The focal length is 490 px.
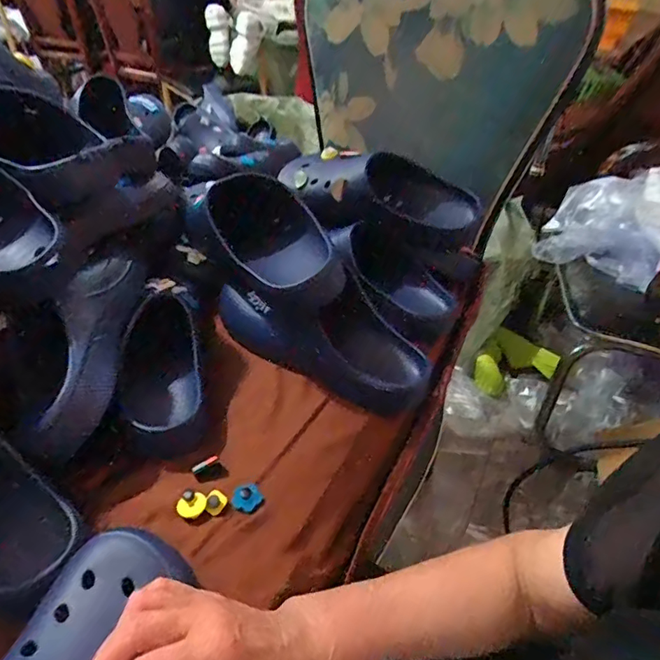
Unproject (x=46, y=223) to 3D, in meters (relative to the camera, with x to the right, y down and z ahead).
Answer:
(-0.271, -0.102, 0.469)

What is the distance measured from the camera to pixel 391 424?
52.6 centimetres

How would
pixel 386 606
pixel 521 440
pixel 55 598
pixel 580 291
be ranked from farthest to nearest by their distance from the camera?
1. pixel 521 440
2. pixel 580 291
3. pixel 386 606
4. pixel 55 598

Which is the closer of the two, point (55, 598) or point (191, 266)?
point (55, 598)

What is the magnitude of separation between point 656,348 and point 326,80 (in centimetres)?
81.9

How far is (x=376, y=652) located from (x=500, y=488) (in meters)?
0.92

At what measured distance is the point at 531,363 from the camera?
4.676ft

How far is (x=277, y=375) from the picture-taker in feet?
1.89

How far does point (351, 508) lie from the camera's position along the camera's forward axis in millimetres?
456

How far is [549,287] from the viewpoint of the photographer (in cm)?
139.0

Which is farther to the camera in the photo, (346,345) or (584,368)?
(584,368)

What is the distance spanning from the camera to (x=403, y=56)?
0.74 metres

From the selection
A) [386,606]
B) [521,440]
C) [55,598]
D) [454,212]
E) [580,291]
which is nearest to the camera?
[55,598]

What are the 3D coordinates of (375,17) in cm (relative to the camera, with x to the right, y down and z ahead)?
(7.1, -48.5, 75.9)

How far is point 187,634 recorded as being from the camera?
27.7cm

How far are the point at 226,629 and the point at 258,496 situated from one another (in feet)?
0.51

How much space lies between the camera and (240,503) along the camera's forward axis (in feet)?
1.41

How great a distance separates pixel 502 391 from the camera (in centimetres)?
139.3

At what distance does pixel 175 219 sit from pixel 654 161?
1441 millimetres

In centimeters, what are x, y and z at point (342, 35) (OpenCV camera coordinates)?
(1.9, -45.8, 76.2)

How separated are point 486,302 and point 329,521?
987 mm

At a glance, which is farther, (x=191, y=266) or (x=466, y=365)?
(x=466, y=365)

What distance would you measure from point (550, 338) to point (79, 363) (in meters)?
1.42
